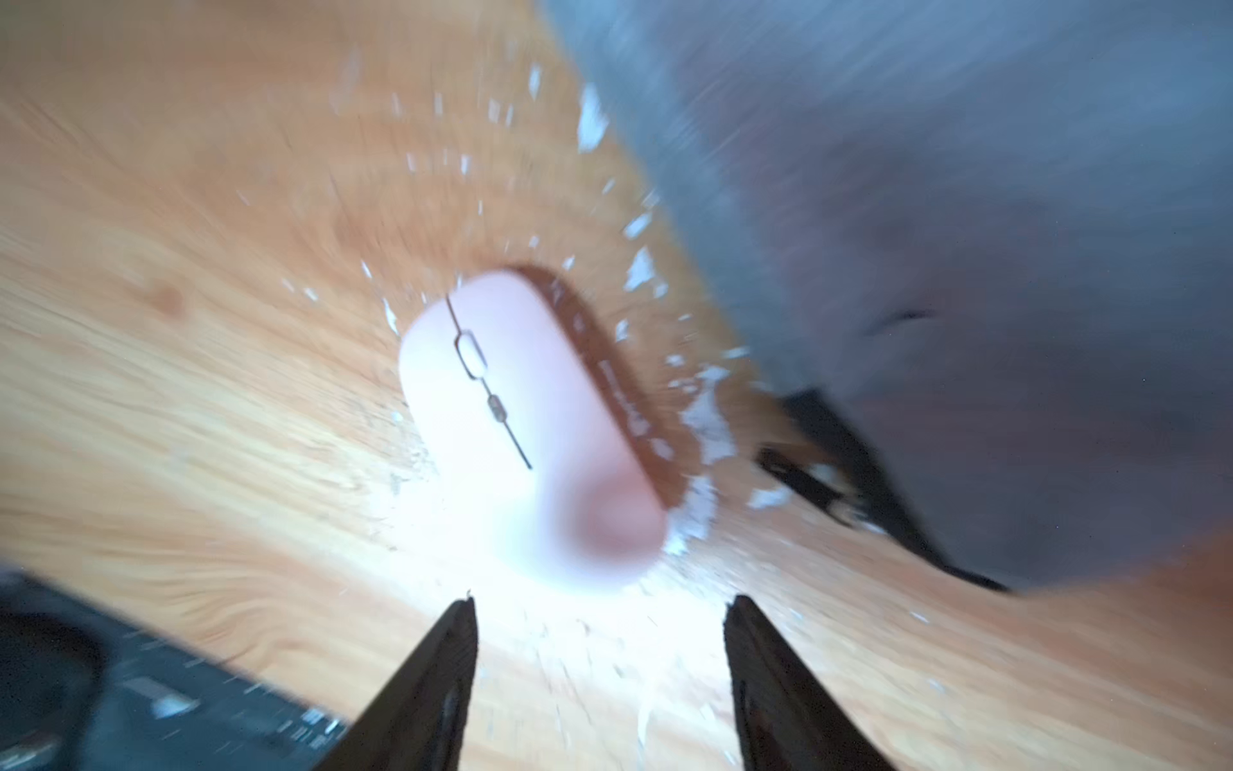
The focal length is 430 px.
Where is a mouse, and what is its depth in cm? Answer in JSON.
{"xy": [546, 477], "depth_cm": 13.6}
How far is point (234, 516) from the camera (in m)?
0.173
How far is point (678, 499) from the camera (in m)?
0.160
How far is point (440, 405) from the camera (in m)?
0.139
